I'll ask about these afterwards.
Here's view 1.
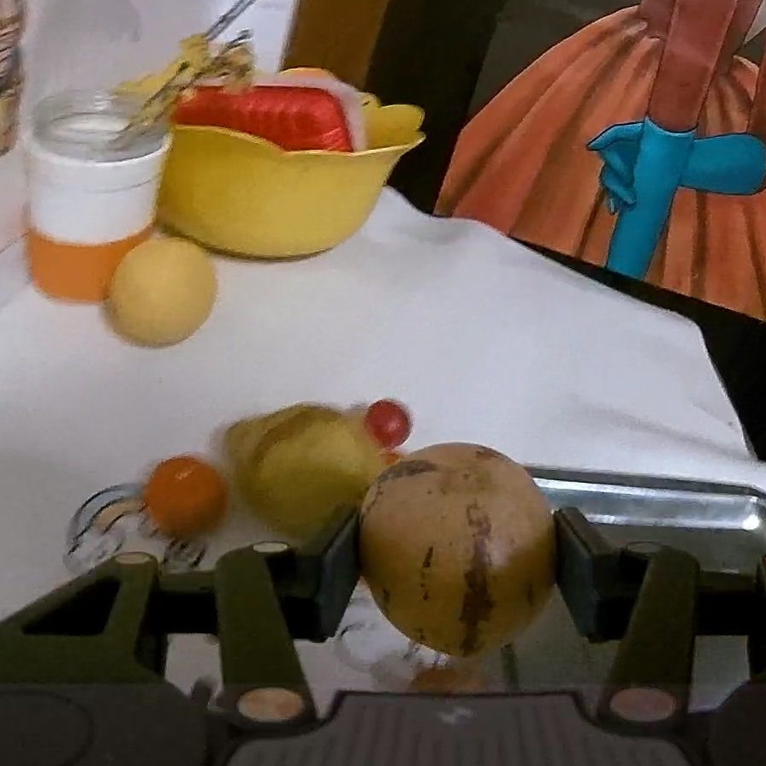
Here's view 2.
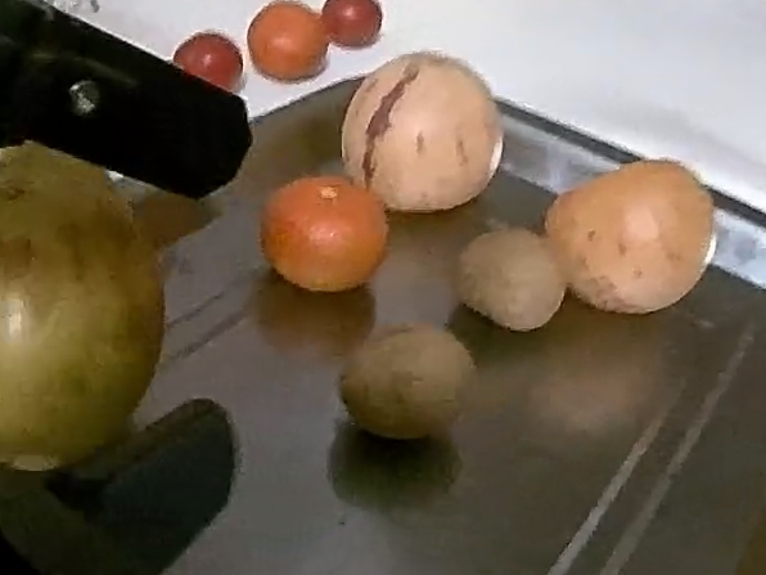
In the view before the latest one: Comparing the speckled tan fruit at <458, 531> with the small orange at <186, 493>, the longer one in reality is the speckled tan fruit.
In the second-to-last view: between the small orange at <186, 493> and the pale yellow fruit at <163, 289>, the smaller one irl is the small orange.
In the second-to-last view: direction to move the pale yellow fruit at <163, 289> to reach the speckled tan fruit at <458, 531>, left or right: right
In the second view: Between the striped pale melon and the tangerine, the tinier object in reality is the tangerine.
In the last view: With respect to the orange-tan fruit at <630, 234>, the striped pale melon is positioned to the left in the frame.
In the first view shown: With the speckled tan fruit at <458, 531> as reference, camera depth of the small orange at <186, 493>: farther.
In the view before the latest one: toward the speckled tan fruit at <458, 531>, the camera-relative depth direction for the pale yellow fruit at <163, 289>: closer
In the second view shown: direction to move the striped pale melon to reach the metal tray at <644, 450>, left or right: right
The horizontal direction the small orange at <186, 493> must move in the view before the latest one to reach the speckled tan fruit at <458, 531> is right.
